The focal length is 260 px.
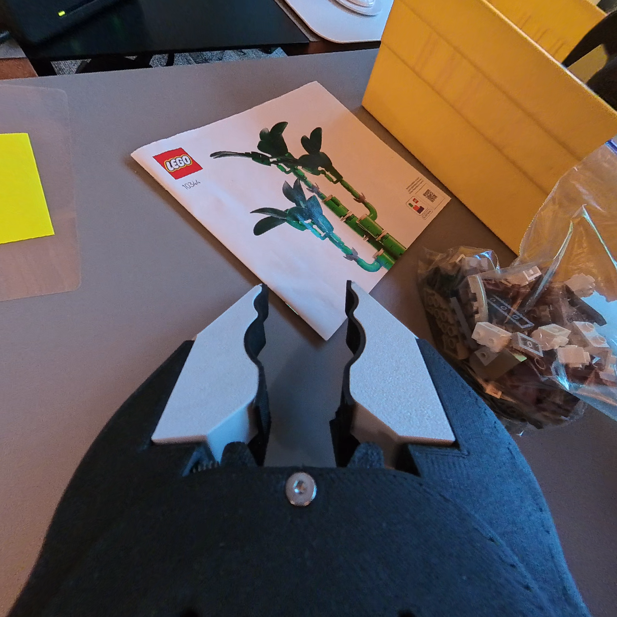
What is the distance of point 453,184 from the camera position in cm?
23.6

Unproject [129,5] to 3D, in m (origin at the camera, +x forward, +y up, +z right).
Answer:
(0.227, 0.265, -0.157)

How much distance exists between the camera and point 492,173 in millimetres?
208

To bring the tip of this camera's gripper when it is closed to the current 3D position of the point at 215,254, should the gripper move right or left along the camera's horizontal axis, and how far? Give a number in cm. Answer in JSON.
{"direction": "left", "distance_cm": 5.8}

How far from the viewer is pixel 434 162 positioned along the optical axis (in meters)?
0.237

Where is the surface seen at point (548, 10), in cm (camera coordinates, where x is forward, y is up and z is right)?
(26.3, 30.3, 24.4)

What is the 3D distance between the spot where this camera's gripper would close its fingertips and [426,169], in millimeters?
196

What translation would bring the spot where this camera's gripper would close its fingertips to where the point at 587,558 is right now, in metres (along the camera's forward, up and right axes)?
(0.003, -0.165, 0.169)

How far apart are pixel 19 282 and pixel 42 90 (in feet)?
0.472

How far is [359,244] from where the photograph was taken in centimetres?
19.7

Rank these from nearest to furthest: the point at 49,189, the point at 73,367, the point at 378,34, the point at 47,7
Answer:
the point at 73,367
the point at 49,189
the point at 47,7
the point at 378,34

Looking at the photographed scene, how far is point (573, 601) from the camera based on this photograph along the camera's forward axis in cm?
4.0

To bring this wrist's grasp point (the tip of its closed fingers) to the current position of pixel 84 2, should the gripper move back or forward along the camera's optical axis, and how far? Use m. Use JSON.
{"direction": "forward", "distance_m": 0.047}

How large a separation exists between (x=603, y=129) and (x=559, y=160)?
0.074ft

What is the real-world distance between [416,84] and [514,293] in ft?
0.623

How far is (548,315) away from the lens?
14.0cm

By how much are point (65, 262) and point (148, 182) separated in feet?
0.231

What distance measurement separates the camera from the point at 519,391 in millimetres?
145

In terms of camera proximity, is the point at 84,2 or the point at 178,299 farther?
the point at 84,2

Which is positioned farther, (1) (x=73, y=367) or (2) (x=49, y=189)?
(2) (x=49, y=189)

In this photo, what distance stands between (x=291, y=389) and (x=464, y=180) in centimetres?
22.9

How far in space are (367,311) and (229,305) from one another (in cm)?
8.6

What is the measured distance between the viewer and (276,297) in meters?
0.165

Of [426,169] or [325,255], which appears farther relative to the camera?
[426,169]

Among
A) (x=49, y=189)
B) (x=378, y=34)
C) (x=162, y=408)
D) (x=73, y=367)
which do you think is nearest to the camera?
(x=162, y=408)

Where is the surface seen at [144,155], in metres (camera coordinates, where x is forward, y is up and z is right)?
(0.173, 0.102, -0.109)

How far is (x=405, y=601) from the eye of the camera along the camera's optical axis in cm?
3.8
